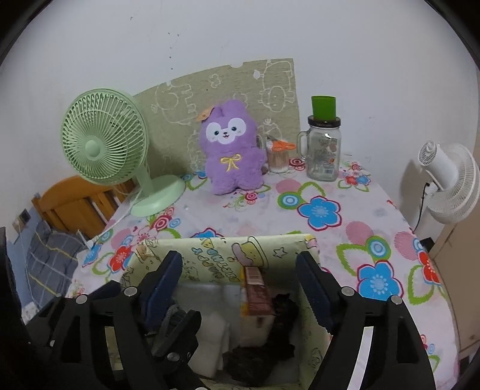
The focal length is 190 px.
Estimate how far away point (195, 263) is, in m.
0.201
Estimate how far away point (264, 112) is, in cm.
42.8
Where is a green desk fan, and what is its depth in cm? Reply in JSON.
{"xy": [104, 129], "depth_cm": 24.6}
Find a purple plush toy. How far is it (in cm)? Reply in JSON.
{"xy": [227, 140], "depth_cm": 37.6}
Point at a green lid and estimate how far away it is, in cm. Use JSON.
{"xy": [322, 104], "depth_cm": 29.4}
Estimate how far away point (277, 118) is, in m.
0.437
